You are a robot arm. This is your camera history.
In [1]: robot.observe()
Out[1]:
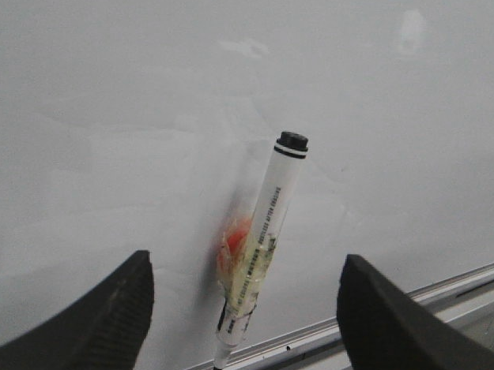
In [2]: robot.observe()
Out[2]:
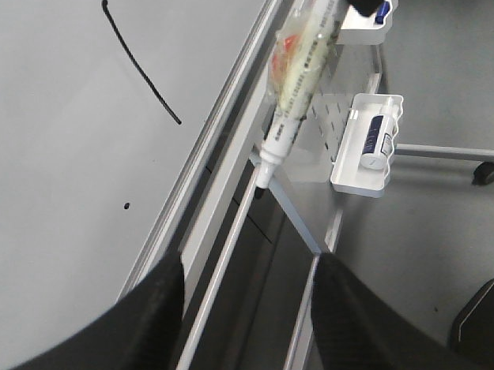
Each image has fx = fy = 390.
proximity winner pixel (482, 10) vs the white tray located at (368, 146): The white tray located at (368, 146)
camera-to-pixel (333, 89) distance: 59cm
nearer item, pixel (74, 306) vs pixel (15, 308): Pixel (15, 308)
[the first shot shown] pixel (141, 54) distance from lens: 14cm
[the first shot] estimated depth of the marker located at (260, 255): 19cm
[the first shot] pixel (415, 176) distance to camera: 26cm
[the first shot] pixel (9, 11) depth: 12cm
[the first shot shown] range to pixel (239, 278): 19cm
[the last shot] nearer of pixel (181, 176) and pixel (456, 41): Pixel (181, 176)
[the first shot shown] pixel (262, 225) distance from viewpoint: 18cm
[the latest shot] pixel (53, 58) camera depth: 19cm
